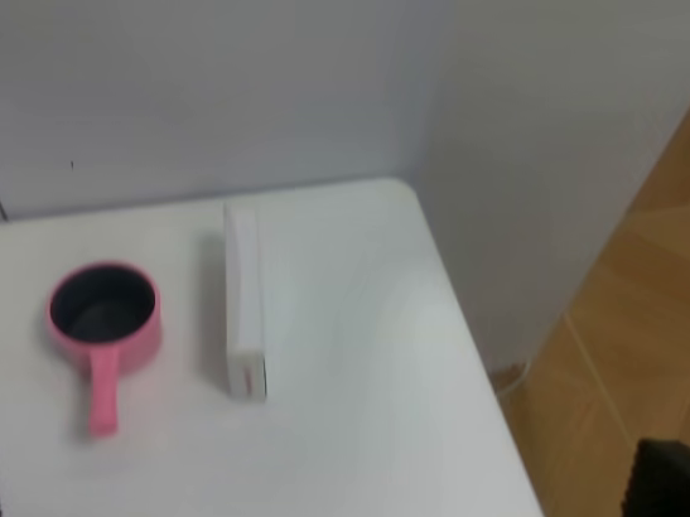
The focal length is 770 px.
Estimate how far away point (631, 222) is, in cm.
185.8
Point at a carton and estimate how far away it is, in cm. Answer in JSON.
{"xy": [242, 304], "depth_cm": 58.5}
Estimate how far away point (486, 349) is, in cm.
129.4
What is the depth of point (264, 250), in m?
0.719
